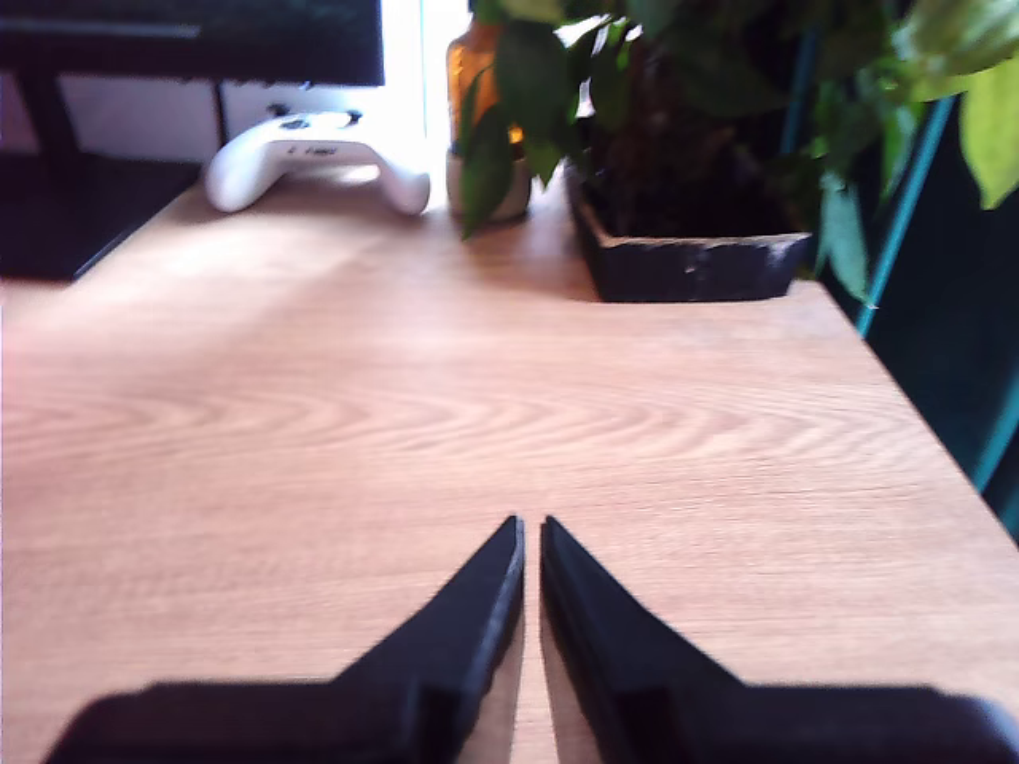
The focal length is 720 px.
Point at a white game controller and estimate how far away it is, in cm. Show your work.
Location: (295, 142)
Edges: (212, 161), (426, 164)
Span in pixels = sqrt((426 - 212)^2 + (164 - 161)^2) = 214 px
True span ≈ 14.8 cm
Depth = focal length * true span / span in pixels = 720 * 14.8 / 214 = 49.8 cm
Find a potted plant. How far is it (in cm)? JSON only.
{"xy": [691, 210], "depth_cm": 47.9}
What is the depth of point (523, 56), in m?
0.372
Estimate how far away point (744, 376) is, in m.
0.375
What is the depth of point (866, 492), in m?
0.309
